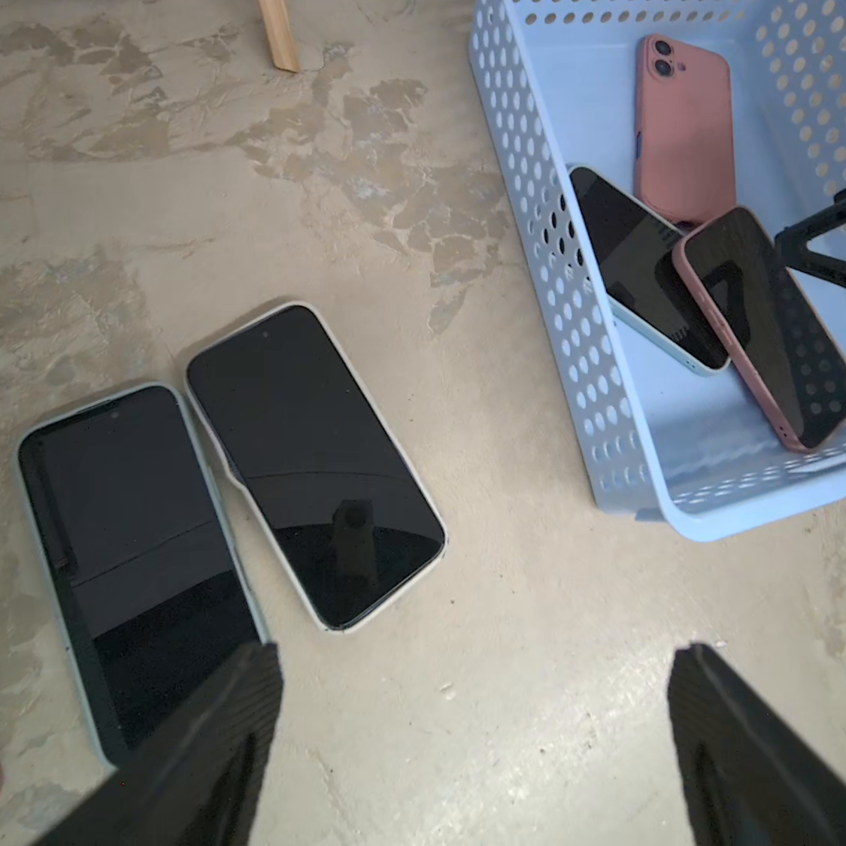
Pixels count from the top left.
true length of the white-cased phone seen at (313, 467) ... 0.147 m.
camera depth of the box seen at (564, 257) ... 0.262 m.
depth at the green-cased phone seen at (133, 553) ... 0.221 m.
